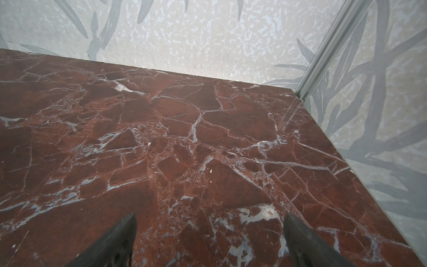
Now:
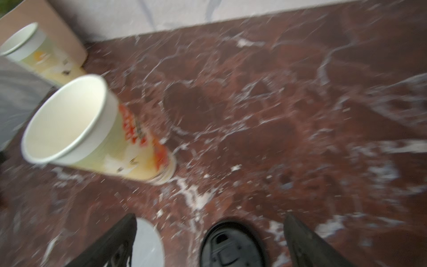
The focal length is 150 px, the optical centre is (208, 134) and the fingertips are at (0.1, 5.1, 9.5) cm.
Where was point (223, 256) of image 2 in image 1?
out of view
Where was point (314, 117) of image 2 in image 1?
[177, 180]
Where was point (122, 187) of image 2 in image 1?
out of view
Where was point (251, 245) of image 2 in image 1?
out of view
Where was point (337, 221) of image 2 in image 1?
out of view
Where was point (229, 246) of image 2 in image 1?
out of view
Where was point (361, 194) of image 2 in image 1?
out of view
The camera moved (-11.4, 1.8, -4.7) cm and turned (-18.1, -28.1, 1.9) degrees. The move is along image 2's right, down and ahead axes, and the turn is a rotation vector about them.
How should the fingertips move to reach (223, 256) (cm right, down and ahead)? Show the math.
In image 1: out of view, so can't triangulate
Depth ~ 18.9 cm
Right of the camera ~ 1.9 cm
Down from the camera ~ 14.3 cm
Offset = (right, down, depth) - fingertips = (1.9, 14.3, 18.9) - (0.1, 5.1, 9.5) = (1.8, 9.2, 9.4) cm
Would the fingertips close on that exact spot? no
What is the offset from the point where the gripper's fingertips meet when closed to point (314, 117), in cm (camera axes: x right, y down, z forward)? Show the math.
In image 1: (177, 180)
Lens distortion: small
Without the rotation = (177, 180) rotated by (18.1, 28.1, -1.9) degrees = (253, 131)
Shift in x = 253 - 314 = -61 px
Pixels from centre = 253 - 208 = 45 px
Depth = (focal length * move right - pixels from centre * move ahead) / shift = (150 * (-11.4) - 45 * (-4.7)) / (-61) = (-1710 - (-211.5)) / (-61) = -1498.5 / (-61) = 24.6 cm
Right of the camera ~ 17.4 cm
Down from the camera ~ -2.6 cm
Offset = (right, down, depth) - fingertips = (17.4, -2.6, 24.6) - (0.1, 5.1, 9.5) = (17.3, -7.7, 15.1) cm
Would the fingertips close on that exact spot? no
